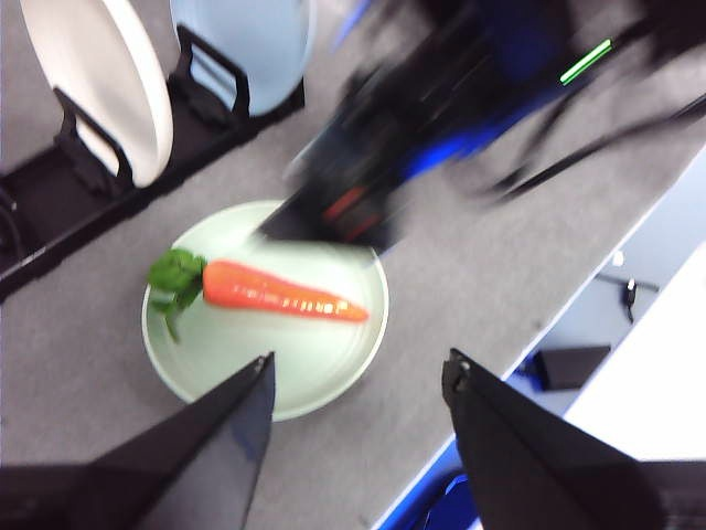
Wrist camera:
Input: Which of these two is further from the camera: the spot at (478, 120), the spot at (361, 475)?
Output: spot at (361, 475)
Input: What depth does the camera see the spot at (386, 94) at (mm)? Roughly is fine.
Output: 228
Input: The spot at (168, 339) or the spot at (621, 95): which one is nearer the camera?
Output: spot at (168, 339)
